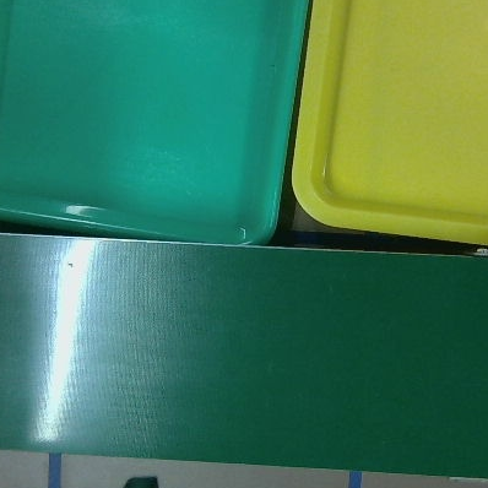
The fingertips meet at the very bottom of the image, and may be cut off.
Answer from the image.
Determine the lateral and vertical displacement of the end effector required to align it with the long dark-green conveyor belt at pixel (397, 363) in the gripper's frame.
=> In the gripper frame, pointing the fingers straight at the long dark-green conveyor belt at pixel (397, 363) calls for a shift of 0.061 metres to the right and 0.021 metres down.
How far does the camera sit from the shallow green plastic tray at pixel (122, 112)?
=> Close to 0.443 metres.
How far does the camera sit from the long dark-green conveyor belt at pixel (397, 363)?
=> Close to 0.379 metres.
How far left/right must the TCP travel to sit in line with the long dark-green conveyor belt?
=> Estimate: 0.061 metres to the right.
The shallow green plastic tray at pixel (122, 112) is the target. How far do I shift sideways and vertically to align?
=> Roughly 0.141 metres to the left and 0.156 metres up.
